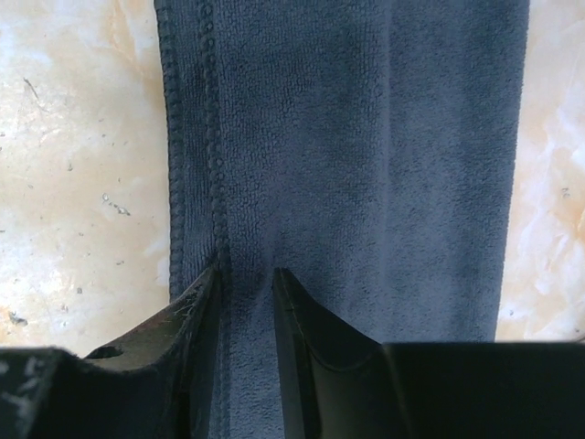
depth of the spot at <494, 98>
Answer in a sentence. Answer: The range from the camera to the spot at <494, 98> is 0.172 m.
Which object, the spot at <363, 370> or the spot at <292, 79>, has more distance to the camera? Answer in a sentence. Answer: Looking at the spot at <363, 370> and the spot at <292, 79>, the one further back is the spot at <292, 79>.
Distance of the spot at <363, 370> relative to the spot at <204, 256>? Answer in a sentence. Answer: Between the spot at <204, 256> and the spot at <363, 370>, the distance is 0.109 m.
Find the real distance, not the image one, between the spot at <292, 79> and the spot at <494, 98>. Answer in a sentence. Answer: The straight-line distance between the spot at <292, 79> and the spot at <494, 98> is 0.090 m.
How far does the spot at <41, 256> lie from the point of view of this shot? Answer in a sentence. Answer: From the lens, the spot at <41, 256> is about 0.130 m away.
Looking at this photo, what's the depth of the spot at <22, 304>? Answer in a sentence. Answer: The depth of the spot at <22, 304> is 0.131 m.
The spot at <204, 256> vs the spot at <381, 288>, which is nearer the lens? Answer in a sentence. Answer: Out of the spot at <204, 256> and the spot at <381, 288>, closest to the camera is the spot at <204, 256>.
